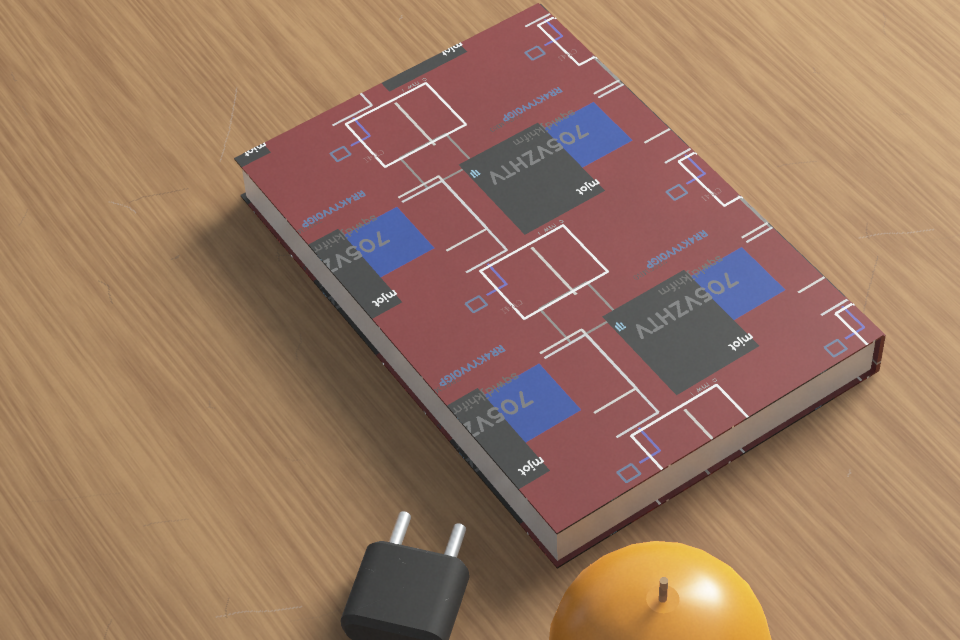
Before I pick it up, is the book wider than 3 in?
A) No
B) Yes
B) Yes
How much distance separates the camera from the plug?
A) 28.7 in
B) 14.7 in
A) 28.7 in
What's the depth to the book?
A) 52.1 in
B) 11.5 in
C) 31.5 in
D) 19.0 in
C) 31.5 in
